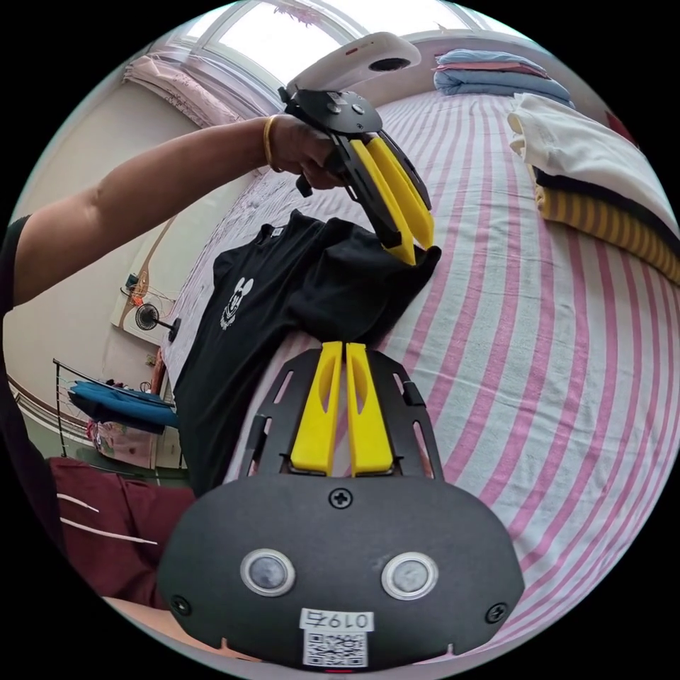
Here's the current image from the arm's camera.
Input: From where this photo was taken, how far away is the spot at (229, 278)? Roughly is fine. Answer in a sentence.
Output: The camera sees the spot at (229, 278) at a depth of 703 millimetres.
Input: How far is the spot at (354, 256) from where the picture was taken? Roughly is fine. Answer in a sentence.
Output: The depth of the spot at (354, 256) is 278 millimetres.
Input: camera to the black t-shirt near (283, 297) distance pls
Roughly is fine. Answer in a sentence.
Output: The black t-shirt near (283, 297) lies at roughly 389 millimetres from the camera.
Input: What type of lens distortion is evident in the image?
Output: Circular fisheye distortion
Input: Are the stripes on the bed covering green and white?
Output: No, they are pink and white.
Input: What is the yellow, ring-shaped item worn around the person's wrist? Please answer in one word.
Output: Bracelet
